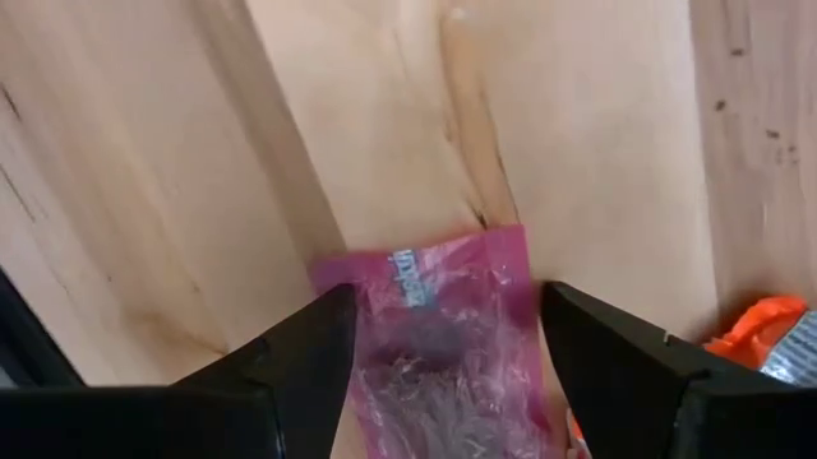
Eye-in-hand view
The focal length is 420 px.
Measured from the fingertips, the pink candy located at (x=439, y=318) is 0.3 inches away.
